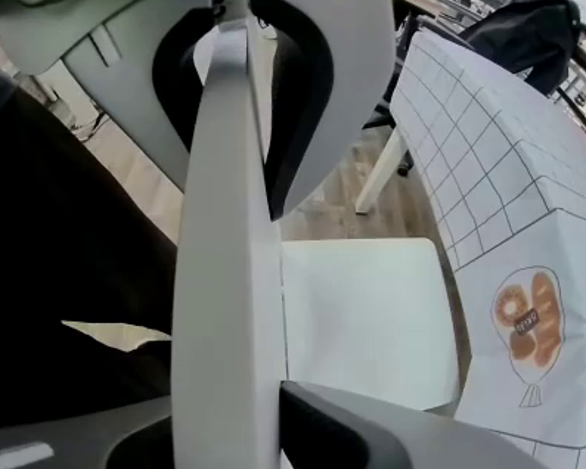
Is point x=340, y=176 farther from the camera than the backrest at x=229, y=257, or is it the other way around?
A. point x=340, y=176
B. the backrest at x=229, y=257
A

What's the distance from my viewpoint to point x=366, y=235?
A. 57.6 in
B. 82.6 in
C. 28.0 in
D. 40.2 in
D

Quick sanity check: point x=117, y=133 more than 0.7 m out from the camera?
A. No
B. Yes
B

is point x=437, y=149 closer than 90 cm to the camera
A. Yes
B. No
A

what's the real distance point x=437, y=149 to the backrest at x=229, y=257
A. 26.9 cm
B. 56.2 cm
B

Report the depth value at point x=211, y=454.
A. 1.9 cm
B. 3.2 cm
B

